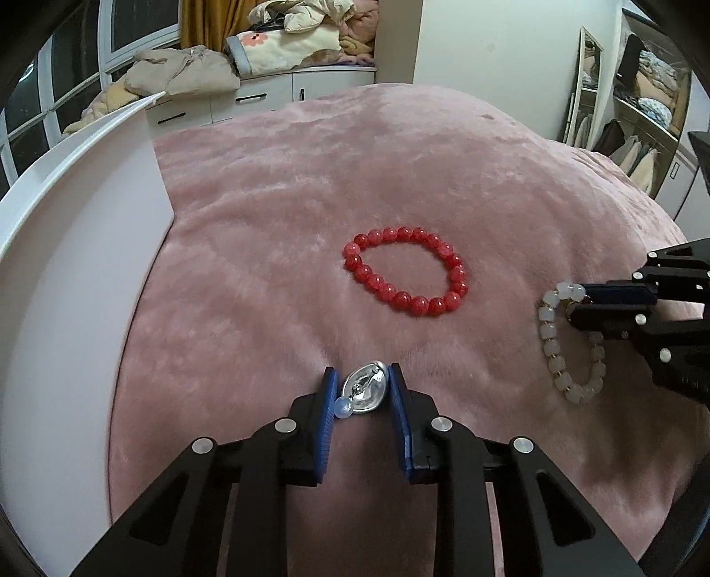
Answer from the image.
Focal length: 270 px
Can you tell how far the spot at (240, 460) is from the camera?
1. 0.039 m 2. 0.117 m 3. 0.023 m 4. 0.067 m
Answer:
4.
What distance is there between the spot at (413, 456) and the spot at (404, 515)?
1. 0.048 m 2. 0.067 m
Answer:
1.
How far apart are the spot at (221, 282) and the spot at (392, 143) in real space, point to point?
1. 0.062 m 2. 0.300 m 3. 0.105 m 4. 0.177 m
Answer:
4.
The spot at (237, 86) and the spot at (221, 282): which is further from the camera?
1. the spot at (221, 282) 2. the spot at (237, 86)
Answer:
2.
How far back from the lens is the spot at (246, 251)?
1. 0.150 m 2. 0.257 m 3. 0.439 m
Answer:
1.
Estimate the camera's range to the spot at (392, 143).
1. 0.080 m 2. 0.127 m 3. 0.203 m
Answer:
3.
